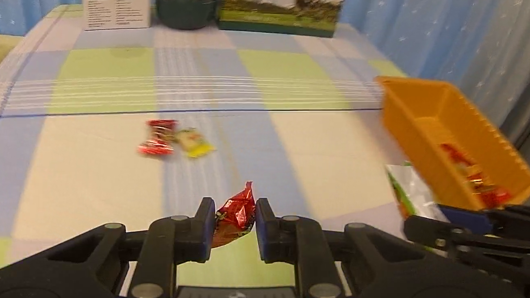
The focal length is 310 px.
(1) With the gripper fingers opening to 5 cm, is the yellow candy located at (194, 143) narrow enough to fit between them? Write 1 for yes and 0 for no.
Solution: 1
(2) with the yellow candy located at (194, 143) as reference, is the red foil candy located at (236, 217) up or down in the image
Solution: down
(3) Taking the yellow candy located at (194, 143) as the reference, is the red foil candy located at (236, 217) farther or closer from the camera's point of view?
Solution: closer
